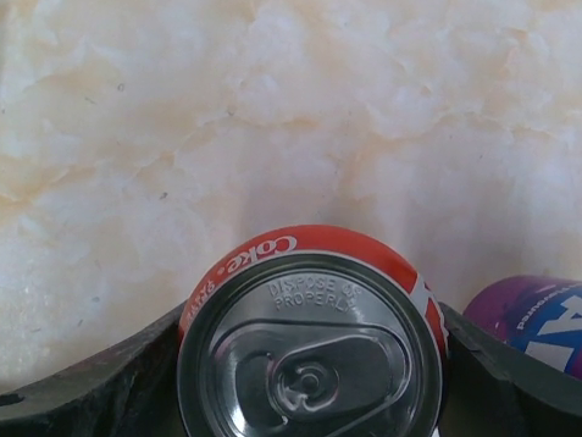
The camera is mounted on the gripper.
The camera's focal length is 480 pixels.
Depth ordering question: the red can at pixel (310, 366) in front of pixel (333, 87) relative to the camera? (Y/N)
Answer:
Y.
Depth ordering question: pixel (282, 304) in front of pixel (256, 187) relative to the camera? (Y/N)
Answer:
Y.
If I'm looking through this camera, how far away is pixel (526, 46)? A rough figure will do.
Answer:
0.21 m.
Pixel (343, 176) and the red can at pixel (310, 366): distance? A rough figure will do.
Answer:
0.13 m.
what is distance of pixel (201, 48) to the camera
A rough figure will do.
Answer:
0.22 m.
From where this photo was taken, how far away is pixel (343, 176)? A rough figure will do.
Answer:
0.21 m.
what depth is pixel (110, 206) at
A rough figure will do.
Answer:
0.22 m.
